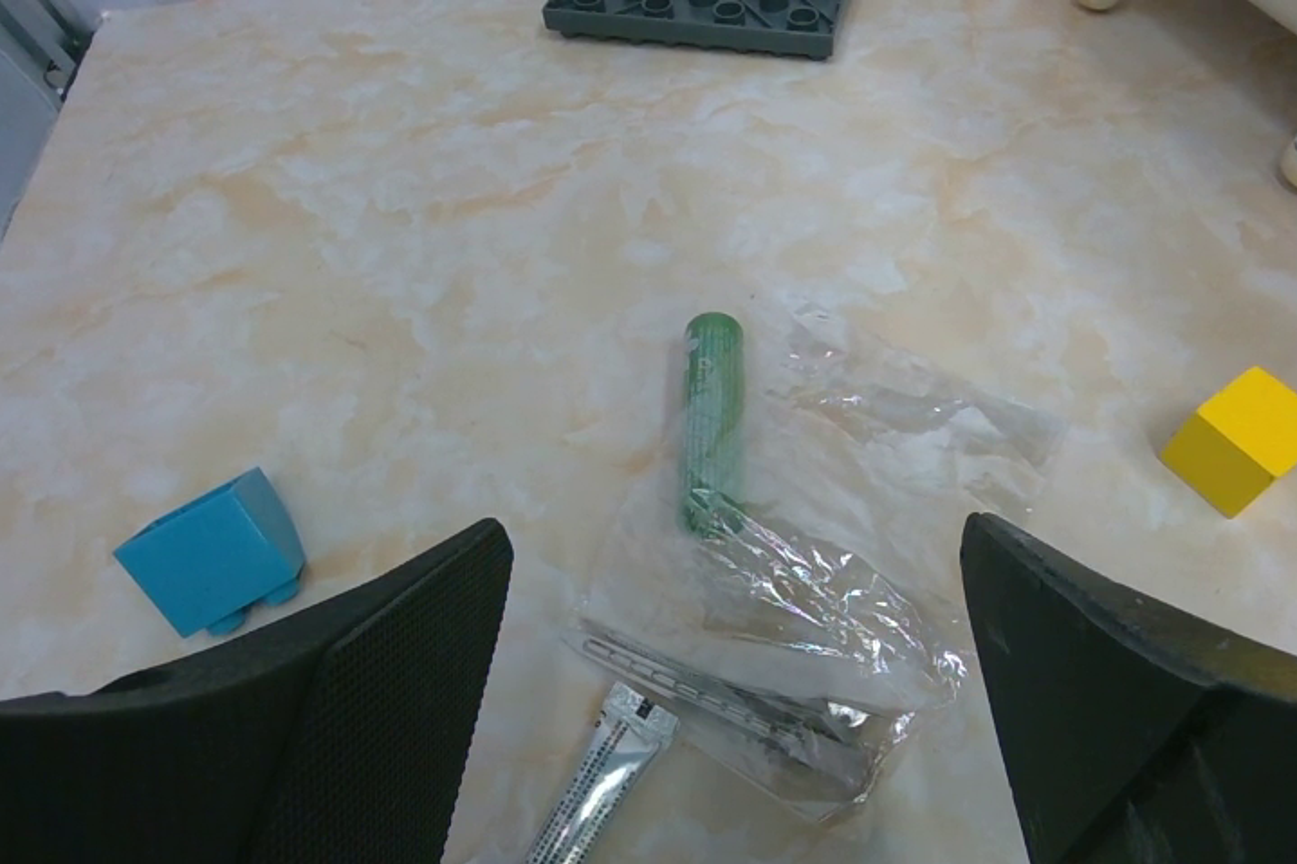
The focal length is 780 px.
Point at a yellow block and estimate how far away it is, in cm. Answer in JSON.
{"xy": [1249, 433], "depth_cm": 19.7}
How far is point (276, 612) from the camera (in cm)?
21.7
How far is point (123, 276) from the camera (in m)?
0.290
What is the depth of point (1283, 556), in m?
0.205
